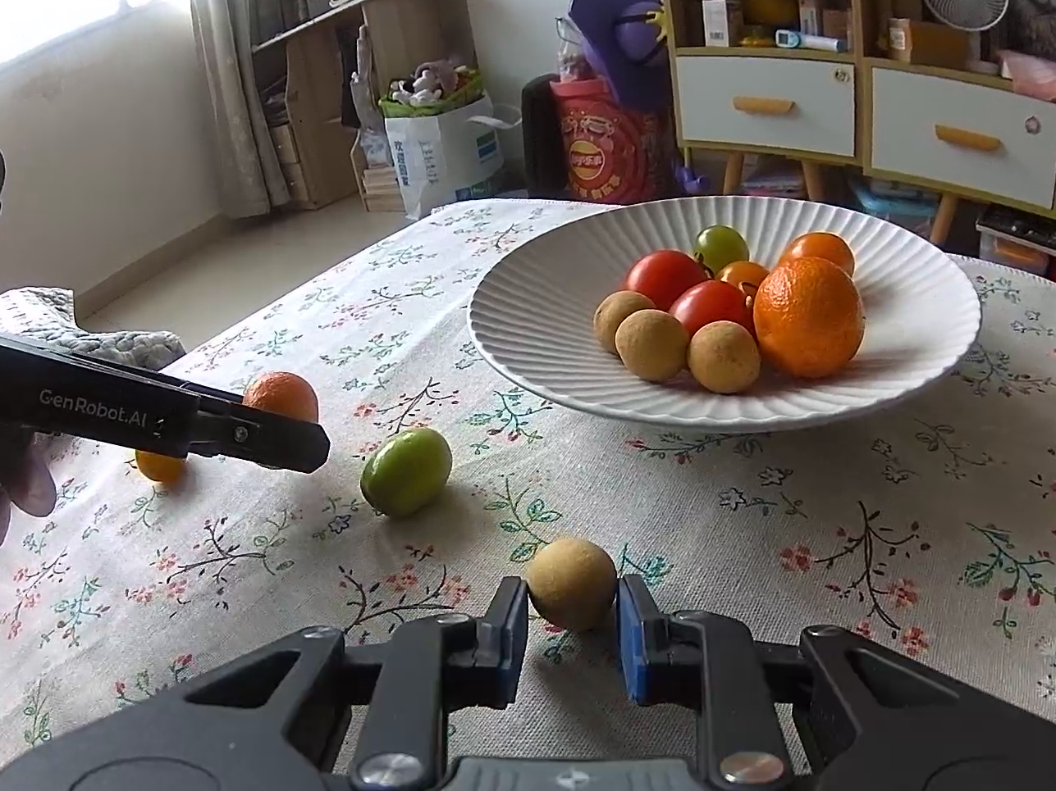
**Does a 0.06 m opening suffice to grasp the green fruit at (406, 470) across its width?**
Yep.

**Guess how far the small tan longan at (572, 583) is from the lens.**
From the lens, the small tan longan at (572, 583) is about 0.13 m away.

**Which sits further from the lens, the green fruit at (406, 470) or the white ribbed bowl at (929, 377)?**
Checking the white ribbed bowl at (929, 377) against the green fruit at (406, 470), the farther from the camera turns out to be the green fruit.

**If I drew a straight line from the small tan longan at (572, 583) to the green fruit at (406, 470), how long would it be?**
The vector from the small tan longan at (572, 583) to the green fruit at (406, 470) has a length of 0.09 m.

